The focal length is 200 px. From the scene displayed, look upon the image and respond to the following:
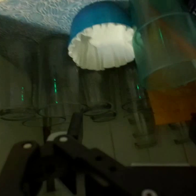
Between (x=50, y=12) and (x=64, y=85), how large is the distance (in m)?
0.115

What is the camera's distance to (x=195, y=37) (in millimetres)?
216

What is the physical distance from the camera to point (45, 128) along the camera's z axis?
521mm

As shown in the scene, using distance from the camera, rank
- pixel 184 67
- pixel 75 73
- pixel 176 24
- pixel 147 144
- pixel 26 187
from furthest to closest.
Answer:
pixel 147 144, pixel 75 73, pixel 184 67, pixel 176 24, pixel 26 187

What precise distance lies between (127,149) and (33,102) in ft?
0.836

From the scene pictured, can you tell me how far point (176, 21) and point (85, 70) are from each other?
19.6 cm

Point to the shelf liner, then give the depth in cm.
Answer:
(42,13), 30.4 cm

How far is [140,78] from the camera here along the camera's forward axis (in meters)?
0.242

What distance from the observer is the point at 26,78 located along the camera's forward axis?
1.189 feet

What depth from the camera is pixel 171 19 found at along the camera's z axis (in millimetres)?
222

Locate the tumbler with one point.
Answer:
(164, 50)

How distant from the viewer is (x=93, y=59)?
0.369 m

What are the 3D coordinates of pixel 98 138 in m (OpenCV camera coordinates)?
(0.001, 0.103, 0.501)

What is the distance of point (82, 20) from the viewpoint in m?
0.293

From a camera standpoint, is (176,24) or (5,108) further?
(5,108)

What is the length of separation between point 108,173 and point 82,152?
0.019 metres

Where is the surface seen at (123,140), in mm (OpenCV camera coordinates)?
(63, 104, 488)

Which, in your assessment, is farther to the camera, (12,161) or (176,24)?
(176,24)

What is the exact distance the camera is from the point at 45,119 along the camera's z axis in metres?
0.415
